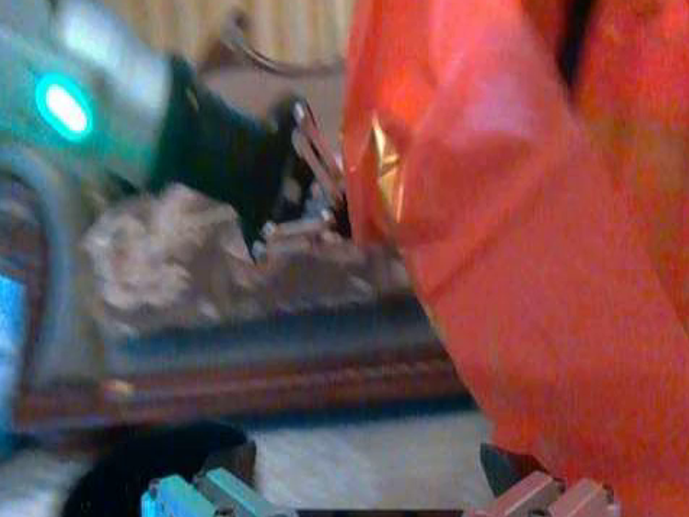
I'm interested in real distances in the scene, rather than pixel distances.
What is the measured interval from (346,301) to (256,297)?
182 millimetres

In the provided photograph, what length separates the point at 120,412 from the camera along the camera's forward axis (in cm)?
105.0

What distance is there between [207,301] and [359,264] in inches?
12.52

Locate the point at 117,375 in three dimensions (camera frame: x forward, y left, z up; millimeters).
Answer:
(1055, 517, -201)

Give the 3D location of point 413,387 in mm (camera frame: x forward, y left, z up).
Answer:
(988, -146, -206)

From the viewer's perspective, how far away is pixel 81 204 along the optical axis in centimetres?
106.0

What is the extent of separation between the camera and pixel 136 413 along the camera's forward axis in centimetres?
104.4

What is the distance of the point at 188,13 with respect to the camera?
8.105ft

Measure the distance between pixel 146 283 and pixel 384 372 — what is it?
20.35 inches

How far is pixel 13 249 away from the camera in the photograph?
103.9cm

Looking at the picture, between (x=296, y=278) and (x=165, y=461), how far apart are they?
0.39m

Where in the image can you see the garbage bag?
[553,235]

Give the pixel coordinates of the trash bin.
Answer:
(141, 501)

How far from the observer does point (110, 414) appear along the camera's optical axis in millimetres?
1054

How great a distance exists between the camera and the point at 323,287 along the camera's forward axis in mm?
931

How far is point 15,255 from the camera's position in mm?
1041
